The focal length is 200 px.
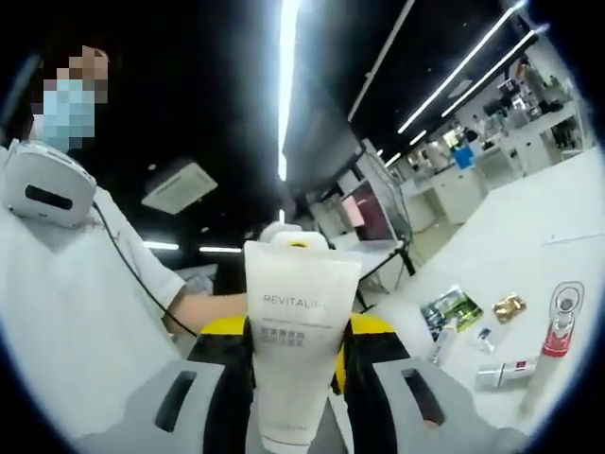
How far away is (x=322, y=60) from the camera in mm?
1848

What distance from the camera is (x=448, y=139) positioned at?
11.557 ft

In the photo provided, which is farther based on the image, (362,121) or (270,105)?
(362,121)

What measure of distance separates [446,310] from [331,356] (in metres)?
0.40

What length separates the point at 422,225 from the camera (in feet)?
10.12

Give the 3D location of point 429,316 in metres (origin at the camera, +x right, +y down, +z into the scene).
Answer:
(0.301, 0.205, 0.359)

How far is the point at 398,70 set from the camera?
231.8 centimetres

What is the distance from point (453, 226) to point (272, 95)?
3.06 meters

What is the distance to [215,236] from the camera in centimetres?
476.5

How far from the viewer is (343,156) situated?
570 millimetres

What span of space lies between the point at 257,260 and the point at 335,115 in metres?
0.53

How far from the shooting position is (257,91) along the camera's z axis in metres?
1.76

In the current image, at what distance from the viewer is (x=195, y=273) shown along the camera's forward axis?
4652 mm

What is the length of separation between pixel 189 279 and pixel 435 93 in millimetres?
7695

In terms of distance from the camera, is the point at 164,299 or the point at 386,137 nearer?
the point at 164,299

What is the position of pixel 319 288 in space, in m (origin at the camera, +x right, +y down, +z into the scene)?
(0.009, 0.028, 0.090)

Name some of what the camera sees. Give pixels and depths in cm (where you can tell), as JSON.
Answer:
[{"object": "green packet", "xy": [452, 307], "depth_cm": 32.1}, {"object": "pump bottle", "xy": [558, 326]}]
